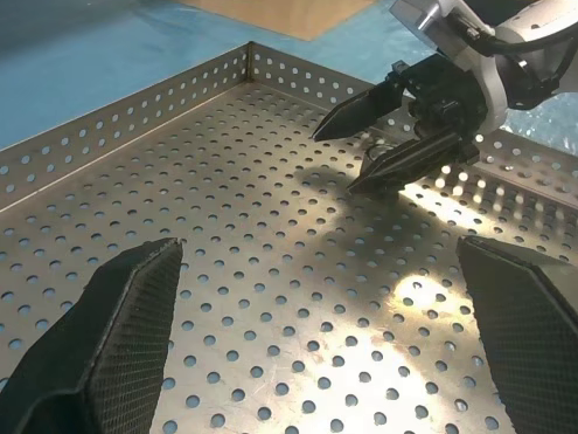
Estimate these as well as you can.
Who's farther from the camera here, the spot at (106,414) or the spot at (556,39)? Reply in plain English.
That's the spot at (556,39).
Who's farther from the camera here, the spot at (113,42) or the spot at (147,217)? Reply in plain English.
That's the spot at (113,42).
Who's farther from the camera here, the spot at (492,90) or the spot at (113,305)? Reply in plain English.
That's the spot at (492,90).
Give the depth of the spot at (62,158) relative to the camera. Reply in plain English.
Approximately 30.8 cm.
